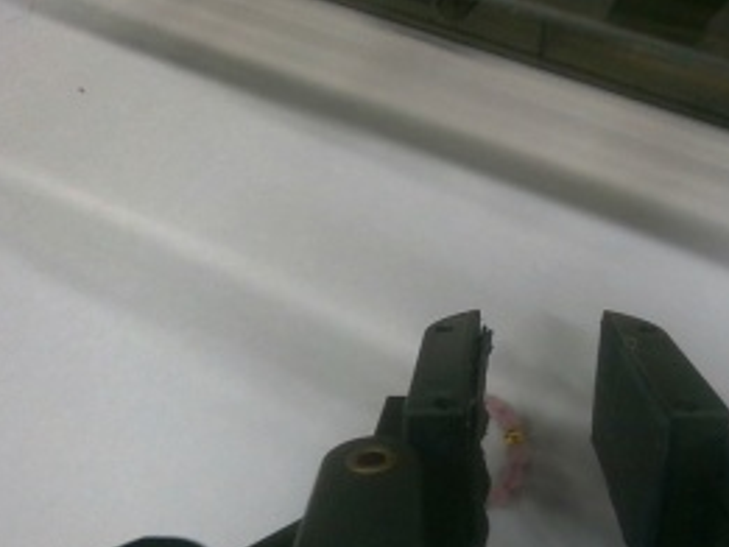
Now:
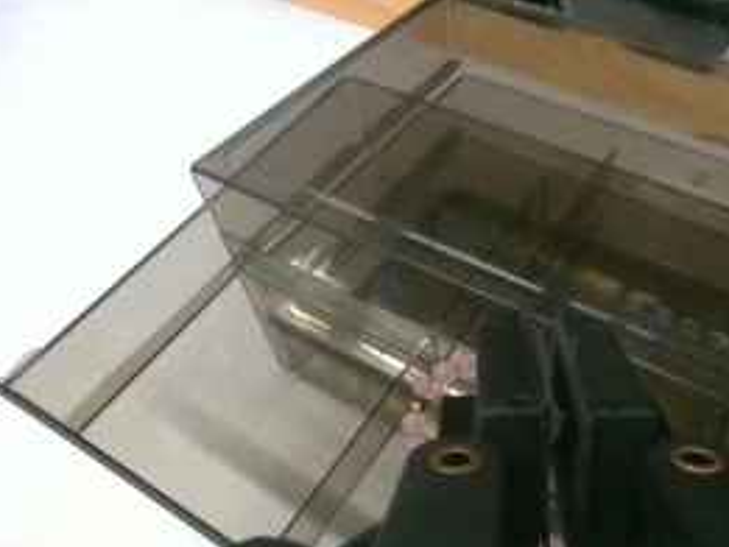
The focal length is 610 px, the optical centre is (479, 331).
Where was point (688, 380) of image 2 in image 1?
moved
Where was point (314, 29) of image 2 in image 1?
out of view
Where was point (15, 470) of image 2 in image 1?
out of view
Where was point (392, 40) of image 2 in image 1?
out of view
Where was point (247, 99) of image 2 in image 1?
out of view
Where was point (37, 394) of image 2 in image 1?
out of view
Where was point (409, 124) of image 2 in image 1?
out of view
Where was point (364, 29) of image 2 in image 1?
out of view
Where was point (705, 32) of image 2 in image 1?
out of view
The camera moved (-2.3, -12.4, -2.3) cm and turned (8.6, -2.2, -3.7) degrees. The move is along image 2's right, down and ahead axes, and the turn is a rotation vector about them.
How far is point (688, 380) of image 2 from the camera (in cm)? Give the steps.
Same point in image 1: it moved, so can't triangulate
Depth ≈ 12.5 cm
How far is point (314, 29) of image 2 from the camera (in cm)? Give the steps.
Same point in image 1: out of view, so can't triangulate
Depth ≈ 40.5 cm
